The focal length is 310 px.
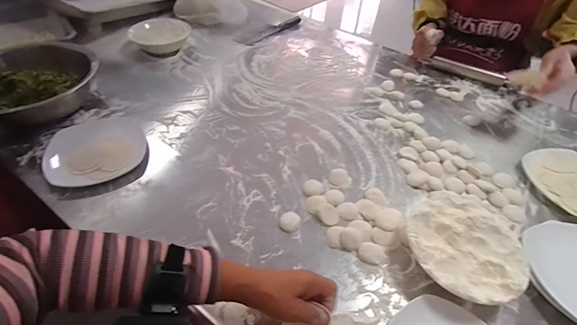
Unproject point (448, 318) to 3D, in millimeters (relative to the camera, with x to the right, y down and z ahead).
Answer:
(223, 217, 432)

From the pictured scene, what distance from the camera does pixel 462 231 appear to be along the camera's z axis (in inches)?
19.33

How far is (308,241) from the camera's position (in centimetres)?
52.1

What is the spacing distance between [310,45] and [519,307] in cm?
84.4

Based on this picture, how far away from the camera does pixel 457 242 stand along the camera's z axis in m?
0.485

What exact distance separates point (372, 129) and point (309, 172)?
21.2 centimetres

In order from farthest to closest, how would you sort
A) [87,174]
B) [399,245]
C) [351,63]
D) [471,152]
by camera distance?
[351,63], [471,152], [87,174], [399,245]

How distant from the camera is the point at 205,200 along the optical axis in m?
0.571

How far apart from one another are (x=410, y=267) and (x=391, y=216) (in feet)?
0.306

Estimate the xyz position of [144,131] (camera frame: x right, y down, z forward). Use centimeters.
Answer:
(-31.0, -6.6, 66.8)

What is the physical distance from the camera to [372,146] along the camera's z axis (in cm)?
69.7

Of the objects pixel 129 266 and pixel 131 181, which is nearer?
pixel 129 266

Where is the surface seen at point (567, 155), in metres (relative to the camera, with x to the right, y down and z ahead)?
(0.603, -0.014, 0.671)

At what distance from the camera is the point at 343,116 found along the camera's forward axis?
2.492ft

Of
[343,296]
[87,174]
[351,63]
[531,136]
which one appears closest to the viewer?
[343,296]

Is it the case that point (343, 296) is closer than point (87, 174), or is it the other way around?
point (343, 296)

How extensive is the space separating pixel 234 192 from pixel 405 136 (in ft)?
1.357

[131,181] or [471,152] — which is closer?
[131,181]

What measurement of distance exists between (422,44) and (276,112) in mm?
480

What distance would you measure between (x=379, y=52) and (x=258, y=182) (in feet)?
2.272

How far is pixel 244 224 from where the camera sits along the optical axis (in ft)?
1.764

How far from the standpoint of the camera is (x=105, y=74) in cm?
84.0

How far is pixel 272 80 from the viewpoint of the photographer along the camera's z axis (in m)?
0.854
